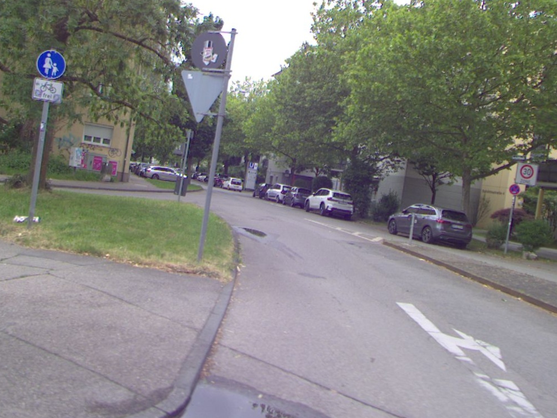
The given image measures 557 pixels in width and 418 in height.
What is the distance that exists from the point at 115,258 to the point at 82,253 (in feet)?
1.47

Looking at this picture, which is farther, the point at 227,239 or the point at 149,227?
the point at 227,239

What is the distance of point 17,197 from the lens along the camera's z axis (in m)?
12.5

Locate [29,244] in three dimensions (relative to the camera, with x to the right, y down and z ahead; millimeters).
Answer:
(-3524, 477, 7741)

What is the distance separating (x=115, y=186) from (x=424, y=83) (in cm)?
1819

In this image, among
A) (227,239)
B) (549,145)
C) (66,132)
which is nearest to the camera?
(227,239)

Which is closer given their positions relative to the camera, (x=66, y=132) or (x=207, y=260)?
(x=207, y=260)

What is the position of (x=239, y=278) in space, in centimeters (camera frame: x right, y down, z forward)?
(-62, 102, 860)

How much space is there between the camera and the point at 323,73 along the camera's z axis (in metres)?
34.5

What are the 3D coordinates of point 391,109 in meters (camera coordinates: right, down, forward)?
(5.83, -4.94, 28.31)

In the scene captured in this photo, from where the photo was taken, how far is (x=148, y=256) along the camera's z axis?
8242 millimetres

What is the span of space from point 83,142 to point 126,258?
29736mm

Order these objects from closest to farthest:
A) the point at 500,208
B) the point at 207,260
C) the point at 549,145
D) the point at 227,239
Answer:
1. the point at 207,260
2. the point at 227,239
3. the point at 549,145
4. the point at 500,208

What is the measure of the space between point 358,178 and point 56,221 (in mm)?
25848

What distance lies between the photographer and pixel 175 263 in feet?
26.5

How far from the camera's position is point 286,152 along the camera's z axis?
4692 centimetres

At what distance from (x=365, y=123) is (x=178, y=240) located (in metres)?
17.6

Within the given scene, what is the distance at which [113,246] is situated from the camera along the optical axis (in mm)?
8318

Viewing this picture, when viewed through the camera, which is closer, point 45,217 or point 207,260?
point 207,260

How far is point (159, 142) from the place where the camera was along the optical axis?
1911cm

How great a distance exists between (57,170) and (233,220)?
14.5m

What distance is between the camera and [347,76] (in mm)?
29515

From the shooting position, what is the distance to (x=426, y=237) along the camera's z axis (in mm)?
22541
